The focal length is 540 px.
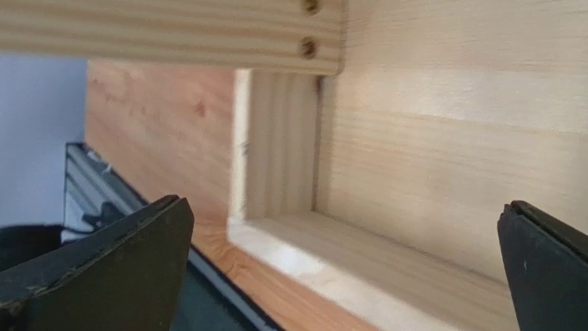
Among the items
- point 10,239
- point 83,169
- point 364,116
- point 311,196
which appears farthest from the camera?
point 83,169

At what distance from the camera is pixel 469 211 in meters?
0.22

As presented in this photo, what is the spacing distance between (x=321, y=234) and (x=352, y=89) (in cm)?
7.7

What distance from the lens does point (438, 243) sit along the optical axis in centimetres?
23.7

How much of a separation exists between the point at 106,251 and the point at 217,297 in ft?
1.12

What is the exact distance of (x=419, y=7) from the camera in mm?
239

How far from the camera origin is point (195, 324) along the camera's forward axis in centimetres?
47.0

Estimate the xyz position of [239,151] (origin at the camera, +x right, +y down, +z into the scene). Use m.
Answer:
(-0.028, -0.008, 0.293)

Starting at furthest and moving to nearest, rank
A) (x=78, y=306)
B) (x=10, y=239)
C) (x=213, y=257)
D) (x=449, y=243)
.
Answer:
(x=10, y=239) → (x=213, y=257) → (x=449, y=243) → (x=78, y=306)

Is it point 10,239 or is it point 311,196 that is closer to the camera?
point 311,196

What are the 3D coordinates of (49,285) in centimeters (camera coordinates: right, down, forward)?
(-3.9, 1.9, 9.2)

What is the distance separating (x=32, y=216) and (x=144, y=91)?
40.5cm

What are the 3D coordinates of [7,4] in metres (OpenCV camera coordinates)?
(-0.112, -0.064, 0.220)

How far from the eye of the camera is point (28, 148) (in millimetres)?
796

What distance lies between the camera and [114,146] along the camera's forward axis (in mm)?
643

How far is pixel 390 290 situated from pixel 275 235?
0.08 meters

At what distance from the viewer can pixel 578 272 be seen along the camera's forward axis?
9.5 cm

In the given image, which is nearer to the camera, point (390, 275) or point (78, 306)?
point (78, 306)

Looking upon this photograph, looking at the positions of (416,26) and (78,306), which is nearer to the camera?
(78,306)

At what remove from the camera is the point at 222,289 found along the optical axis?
1.417 feet

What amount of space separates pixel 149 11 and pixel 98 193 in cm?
49.2

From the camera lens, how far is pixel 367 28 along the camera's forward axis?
0.27m

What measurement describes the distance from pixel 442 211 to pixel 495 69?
6.6 cm
